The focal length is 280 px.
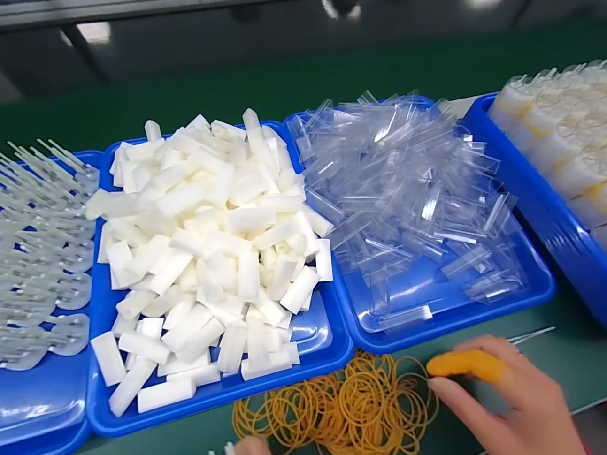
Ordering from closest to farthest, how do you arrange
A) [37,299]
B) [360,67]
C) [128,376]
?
[128,376] → [37,299] → [360,67]

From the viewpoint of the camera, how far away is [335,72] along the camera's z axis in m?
1.864

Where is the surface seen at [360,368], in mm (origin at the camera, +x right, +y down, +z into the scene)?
(59, 146, 284)

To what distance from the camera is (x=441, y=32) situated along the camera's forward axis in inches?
63.31

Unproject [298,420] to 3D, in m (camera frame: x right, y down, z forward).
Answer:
(-0.005, 0.184, 0.260)

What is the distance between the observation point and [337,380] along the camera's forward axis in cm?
27.6

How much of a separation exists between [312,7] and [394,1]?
490mm

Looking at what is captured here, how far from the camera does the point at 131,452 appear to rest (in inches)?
26.67

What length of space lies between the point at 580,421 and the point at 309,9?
2.372m

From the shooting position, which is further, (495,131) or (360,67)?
(360,67)

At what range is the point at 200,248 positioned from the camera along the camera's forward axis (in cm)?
26.3

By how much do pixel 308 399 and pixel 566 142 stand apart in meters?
0.399

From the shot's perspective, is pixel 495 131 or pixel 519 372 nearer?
pixel 519 372

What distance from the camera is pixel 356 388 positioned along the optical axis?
0.882ft

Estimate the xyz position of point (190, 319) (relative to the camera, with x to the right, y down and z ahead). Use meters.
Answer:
(-0.109, 0.089, 0.266)

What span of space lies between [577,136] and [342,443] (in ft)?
1.345

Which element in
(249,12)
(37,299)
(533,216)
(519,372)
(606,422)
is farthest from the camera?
(249,12)

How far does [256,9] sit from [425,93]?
3.318ft

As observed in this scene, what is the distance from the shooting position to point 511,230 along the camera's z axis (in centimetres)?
33.8

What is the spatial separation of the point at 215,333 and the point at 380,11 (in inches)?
81.07

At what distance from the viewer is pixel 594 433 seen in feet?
3.493

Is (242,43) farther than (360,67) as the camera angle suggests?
No

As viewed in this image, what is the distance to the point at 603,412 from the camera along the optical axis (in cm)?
102.9
